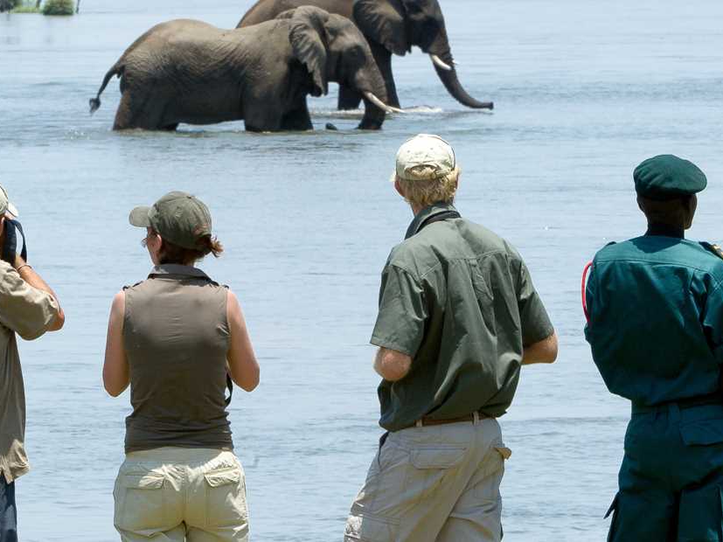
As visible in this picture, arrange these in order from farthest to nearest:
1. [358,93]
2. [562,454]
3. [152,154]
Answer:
[358,93]
[152,154]
[562,454]

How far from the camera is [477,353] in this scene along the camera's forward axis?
1147cm

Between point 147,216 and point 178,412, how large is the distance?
629mm

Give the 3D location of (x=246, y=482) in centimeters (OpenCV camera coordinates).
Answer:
(-43, 79, 1764)

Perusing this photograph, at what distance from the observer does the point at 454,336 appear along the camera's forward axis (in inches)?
451

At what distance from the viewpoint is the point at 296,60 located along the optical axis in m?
57.4

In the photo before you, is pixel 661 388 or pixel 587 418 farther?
pixel 587 418

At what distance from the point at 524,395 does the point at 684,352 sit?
9538 millimetres

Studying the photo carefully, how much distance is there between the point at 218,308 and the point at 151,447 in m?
0.42

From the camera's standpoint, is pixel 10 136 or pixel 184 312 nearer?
pixel 184 312

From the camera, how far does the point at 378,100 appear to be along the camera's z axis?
57.1 m

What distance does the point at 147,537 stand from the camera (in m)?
11.8

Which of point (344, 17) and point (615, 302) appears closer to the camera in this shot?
point (615, 302)

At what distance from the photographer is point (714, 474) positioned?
11402 millimetres

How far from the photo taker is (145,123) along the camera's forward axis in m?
58.3

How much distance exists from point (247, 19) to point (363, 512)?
178ft

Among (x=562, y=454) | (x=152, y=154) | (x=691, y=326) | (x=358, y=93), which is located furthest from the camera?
(x=358, y=93)

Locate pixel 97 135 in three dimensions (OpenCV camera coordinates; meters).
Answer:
(-3.16, -1.62, 56.12)

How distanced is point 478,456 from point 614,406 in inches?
337

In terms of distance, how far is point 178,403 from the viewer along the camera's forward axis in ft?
38.2

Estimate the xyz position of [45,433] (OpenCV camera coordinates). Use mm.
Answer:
(-1300, 666, 19266)

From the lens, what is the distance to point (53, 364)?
74.9 ft

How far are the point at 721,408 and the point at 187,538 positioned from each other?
150 cm
